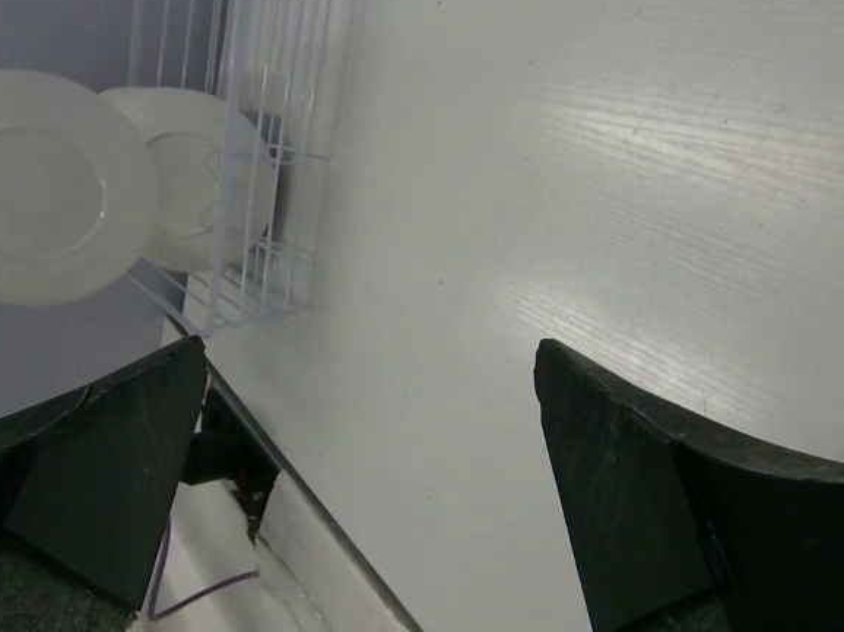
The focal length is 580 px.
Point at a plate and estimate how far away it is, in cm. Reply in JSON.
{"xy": [31, 171], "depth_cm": 46.9}
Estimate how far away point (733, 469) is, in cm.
6.5
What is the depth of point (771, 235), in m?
0.282
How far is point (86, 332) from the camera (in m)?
0.857
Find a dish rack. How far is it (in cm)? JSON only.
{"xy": [257, 48], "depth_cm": 69.2}
